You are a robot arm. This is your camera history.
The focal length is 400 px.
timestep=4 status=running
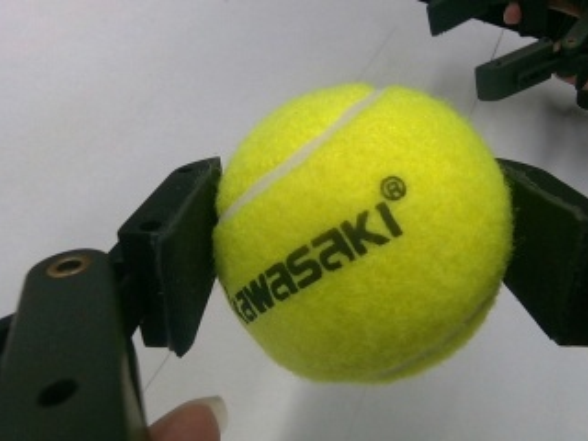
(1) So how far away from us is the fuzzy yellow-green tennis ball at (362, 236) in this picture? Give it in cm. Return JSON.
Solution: {"answer_cm": 7}
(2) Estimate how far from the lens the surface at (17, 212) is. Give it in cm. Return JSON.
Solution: {"answer_cm": 24}
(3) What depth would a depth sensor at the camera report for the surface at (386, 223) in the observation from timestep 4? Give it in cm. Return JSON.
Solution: {"answer_cm": 7}
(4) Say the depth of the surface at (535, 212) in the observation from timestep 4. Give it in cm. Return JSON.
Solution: {"answer_cm": 9}
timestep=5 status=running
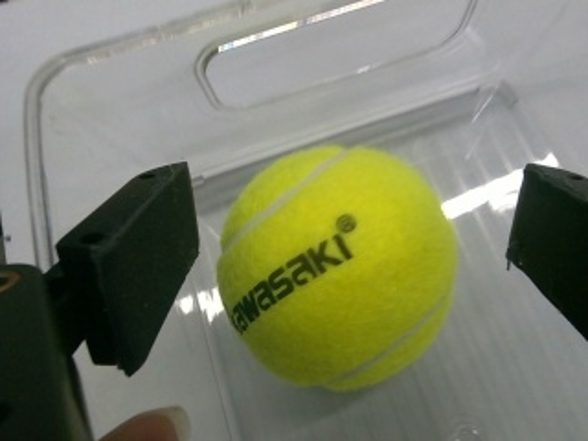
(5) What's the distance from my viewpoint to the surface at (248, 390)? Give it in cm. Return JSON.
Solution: {"answer_cm": 14}
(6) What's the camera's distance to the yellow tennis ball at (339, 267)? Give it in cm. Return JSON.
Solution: {"answer_cm": 9}
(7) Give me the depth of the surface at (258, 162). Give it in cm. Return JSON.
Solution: {"answer_cm": 16}
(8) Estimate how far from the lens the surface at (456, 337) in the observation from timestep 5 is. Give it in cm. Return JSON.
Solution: {"answer_cm": 13}
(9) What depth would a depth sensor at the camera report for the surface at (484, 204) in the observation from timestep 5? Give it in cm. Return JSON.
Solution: {"answer_cm": 14}
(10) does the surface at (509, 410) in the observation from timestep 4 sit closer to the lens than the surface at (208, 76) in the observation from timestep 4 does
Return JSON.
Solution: {"answer": true}
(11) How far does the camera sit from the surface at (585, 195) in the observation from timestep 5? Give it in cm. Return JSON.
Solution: {"answer_cm": 8}
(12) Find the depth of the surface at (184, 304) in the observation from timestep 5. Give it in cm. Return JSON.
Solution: {"answer_cm": 15}
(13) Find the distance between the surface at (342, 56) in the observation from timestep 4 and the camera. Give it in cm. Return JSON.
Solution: {"answer_cm": 34}
